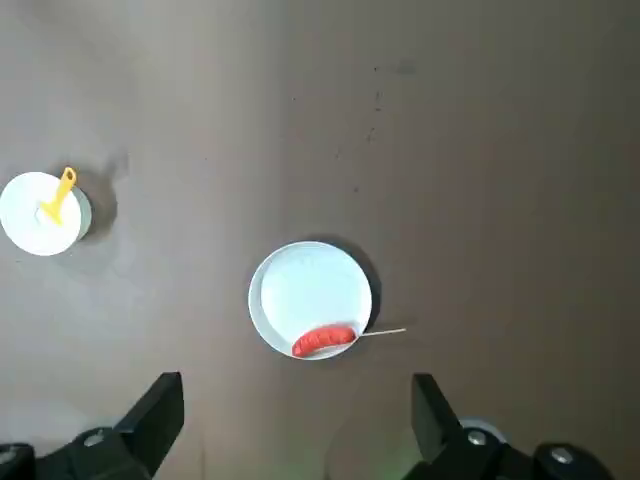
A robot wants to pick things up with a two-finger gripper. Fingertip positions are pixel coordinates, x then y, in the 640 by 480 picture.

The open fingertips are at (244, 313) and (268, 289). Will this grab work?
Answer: No

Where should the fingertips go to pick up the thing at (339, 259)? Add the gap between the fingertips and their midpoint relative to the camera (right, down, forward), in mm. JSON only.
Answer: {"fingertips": [[245, 284], [269, 289]], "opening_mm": 37, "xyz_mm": [-98, 69, 590]}

